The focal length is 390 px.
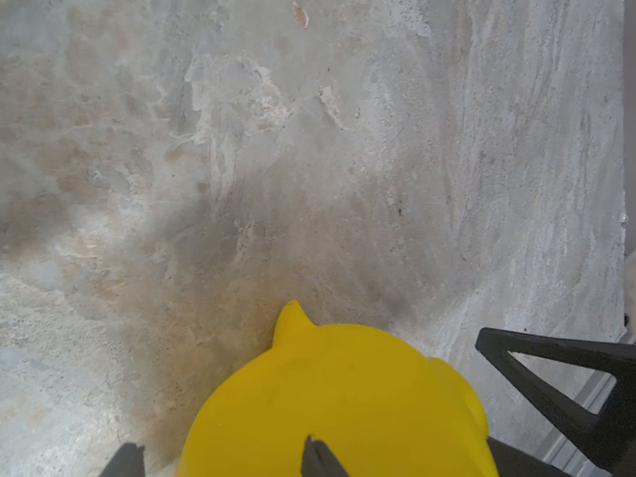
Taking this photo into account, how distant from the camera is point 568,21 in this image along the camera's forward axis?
33.6cm

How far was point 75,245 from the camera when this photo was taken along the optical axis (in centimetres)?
12.2

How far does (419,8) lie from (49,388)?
0.800 ft

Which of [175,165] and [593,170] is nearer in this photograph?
[175,165]

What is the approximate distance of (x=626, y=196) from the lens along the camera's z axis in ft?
1.606

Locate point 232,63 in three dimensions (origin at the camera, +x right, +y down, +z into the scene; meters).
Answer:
(-0.036, -0.066, 0.153)

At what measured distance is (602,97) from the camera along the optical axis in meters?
0.395

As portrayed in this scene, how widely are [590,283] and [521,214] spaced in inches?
6.50

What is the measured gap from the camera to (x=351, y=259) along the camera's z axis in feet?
0.713

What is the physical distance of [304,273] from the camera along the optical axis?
19.7cm

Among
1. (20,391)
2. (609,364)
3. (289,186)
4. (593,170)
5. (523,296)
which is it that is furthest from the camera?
(593,170)

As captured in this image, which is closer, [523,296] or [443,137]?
[443,137]

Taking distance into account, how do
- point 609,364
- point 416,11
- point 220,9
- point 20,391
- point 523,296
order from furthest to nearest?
point 523,296 > point 609,364 > point 416,11 > point 220,9 > point 20,391

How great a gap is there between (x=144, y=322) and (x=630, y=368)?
24.6 centimetres

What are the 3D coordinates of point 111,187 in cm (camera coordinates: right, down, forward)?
(-7.5, -1.7, 12.7)

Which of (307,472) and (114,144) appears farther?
(114,144)

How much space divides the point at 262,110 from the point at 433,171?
0.126 metres

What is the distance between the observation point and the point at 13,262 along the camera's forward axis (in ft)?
0.357

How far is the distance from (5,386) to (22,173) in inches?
2.69

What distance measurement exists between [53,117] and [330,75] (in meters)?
0.125

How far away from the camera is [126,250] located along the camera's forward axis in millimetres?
135

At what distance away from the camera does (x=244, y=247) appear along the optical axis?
0.558ft

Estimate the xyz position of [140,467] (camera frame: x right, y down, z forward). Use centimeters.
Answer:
(-4.1, 4.9, 8.3)
